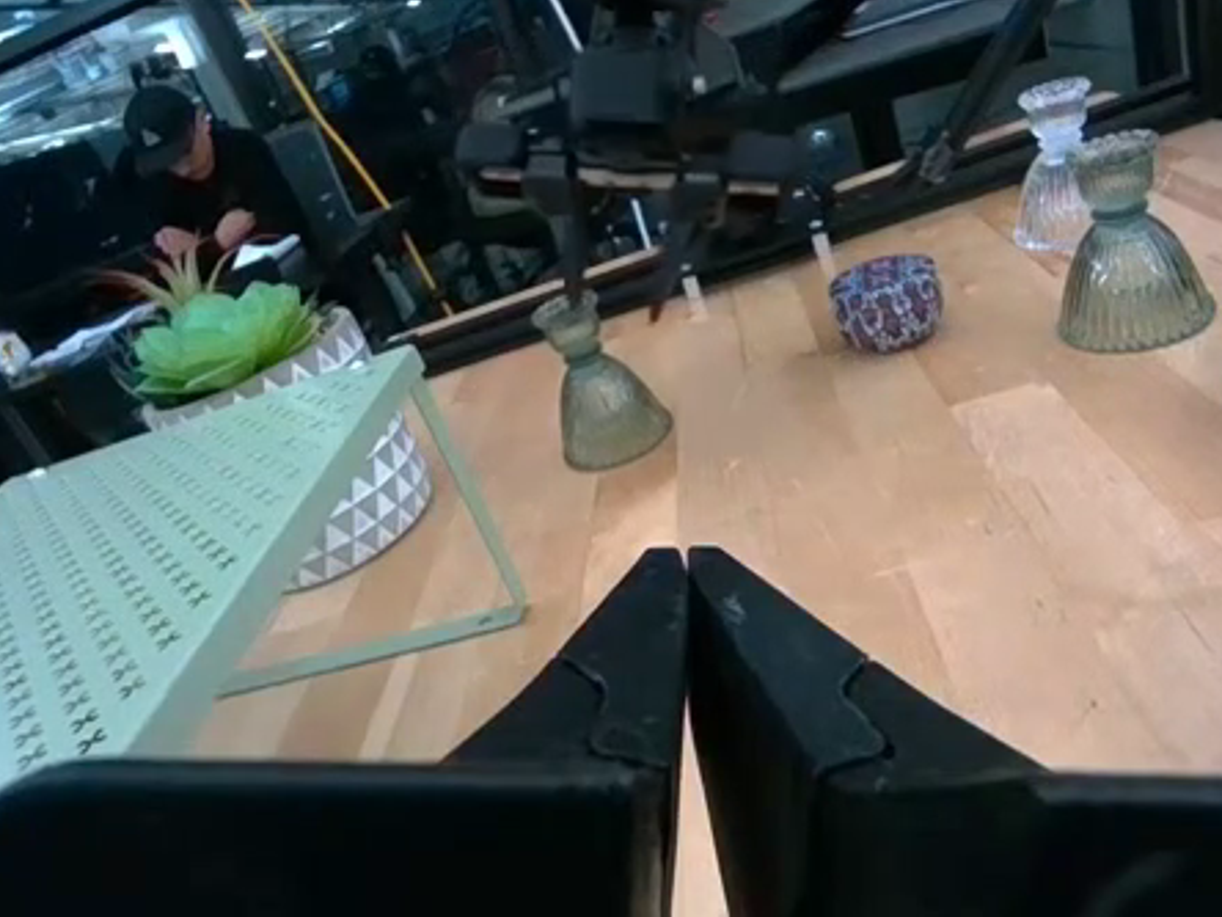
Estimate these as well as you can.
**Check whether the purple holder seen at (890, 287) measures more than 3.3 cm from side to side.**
yes

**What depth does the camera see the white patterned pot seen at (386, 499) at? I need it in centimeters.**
It's 53.4 cm away.

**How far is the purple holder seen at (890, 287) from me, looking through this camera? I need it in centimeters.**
I'd say 50.7 cm.

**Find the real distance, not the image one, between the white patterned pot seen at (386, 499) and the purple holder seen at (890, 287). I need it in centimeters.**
Around 31.8 cm.

